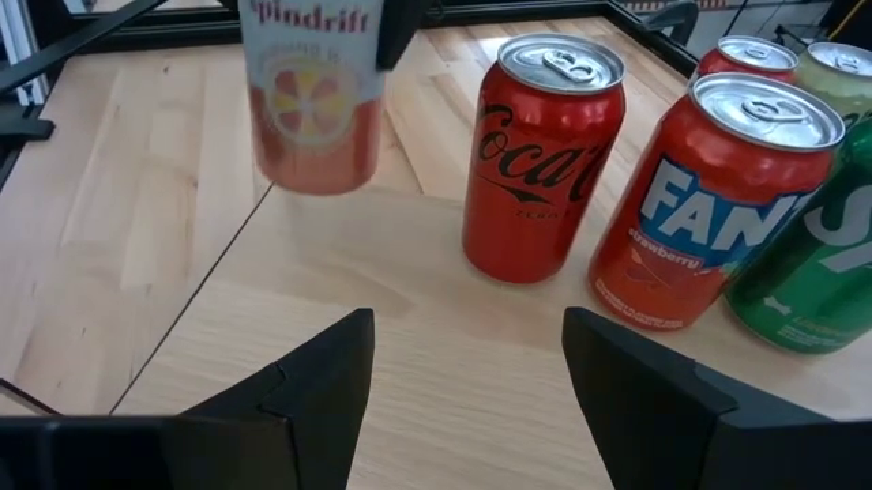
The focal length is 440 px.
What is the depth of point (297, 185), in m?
0.217
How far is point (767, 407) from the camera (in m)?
0.060
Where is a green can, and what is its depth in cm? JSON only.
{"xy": [818, 259], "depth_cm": 19.8}
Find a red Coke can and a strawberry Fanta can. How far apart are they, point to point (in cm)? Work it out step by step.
Red Coke can: pixel (538, 157), depth: about 19.0 cm
Strawberry Fanta can: pixel (715, 204), depth: about 17.3 cm
Offset across the image: about 6.9 cm
Depth offset = 19.0 - 17.3 = 1.7 cm
Distance = sqrt(offset across the image^2 + depth offset^2) = sqrt(6.9^2 + 1.7^2) = 7.1 cm
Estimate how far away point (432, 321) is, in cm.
24.1
